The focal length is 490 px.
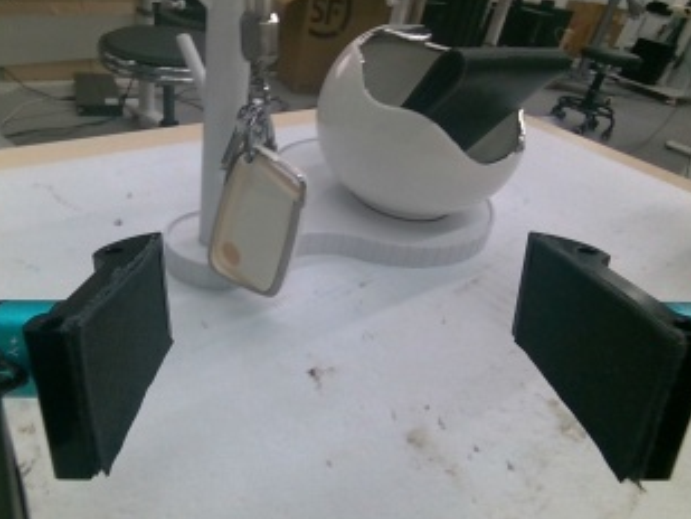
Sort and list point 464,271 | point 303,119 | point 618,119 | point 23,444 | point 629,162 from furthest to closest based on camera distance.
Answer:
point 618,119 > point 629,162 > point 303,119 > point 464,271 > point 23,444

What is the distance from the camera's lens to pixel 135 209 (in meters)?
0.297

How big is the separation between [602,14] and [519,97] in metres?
4.278

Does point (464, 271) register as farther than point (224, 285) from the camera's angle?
Yes

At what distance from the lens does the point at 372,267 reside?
29.8 centimetres

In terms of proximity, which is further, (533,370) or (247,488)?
(533,370)

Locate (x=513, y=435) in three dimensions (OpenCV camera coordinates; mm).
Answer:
(71, 75, 216)

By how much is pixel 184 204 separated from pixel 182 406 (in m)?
0.160

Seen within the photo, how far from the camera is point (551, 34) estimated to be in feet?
12.243

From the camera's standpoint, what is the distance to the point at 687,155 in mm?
2909

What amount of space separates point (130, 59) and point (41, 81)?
1479 mm

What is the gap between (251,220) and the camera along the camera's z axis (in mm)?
217

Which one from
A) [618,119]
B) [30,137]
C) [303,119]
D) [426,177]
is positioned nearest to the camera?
[426,177]

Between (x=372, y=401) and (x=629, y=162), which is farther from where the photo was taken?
(x=629, y=162)

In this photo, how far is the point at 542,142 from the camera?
569mm

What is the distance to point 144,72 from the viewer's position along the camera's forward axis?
0.989 metres

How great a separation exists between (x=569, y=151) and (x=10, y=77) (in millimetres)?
2346

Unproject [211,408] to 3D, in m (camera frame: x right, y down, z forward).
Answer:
(-0.055, 0.060, 0.193)

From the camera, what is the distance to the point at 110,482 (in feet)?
0.525

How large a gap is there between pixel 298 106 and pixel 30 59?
1.273 metres

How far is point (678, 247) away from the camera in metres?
0.409

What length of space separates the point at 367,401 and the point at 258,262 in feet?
0.258

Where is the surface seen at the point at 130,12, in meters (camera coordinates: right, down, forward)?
(-0.760, -0.876, 1.640)
